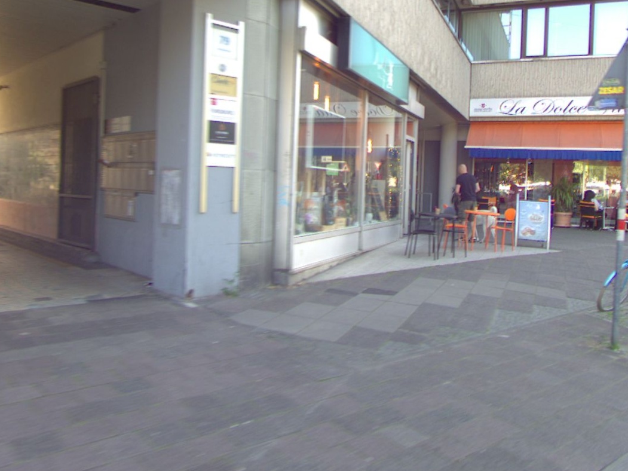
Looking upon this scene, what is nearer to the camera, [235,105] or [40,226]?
[235,105]

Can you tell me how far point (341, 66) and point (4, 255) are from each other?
19.6ft

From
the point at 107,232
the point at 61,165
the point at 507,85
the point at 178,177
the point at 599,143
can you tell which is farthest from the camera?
the point at 507,85

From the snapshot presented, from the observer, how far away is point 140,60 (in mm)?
8024

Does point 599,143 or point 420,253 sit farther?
point 599,143

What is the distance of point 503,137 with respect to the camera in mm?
19761

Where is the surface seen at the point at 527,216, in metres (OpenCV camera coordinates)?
(4.75, -0.43, 13.34)

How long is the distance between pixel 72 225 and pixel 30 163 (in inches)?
118

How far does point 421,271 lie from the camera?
29.7ft

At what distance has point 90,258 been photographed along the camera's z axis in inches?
357

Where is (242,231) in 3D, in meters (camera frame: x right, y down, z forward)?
(-0.85, -0.05, 7.07)

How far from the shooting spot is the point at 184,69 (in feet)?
21.5

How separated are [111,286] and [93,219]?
2526mm

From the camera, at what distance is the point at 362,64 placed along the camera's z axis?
346 inches

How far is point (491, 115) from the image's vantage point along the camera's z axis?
20266 millimetres

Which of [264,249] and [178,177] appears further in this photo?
[264,249]

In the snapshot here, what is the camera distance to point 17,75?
12712mm

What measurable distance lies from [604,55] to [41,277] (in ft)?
59.4

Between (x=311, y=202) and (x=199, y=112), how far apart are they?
8.64 ft

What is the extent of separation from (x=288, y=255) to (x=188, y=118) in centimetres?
213

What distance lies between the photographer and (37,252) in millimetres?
9784

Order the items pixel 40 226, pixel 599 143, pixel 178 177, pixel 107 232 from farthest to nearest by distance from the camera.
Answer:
pixel 599 143, pixel 40 226, pixel 107 232, pixel 178 177

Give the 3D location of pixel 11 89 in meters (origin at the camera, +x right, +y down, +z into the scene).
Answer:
(-6.86, -3.17, 13.05)
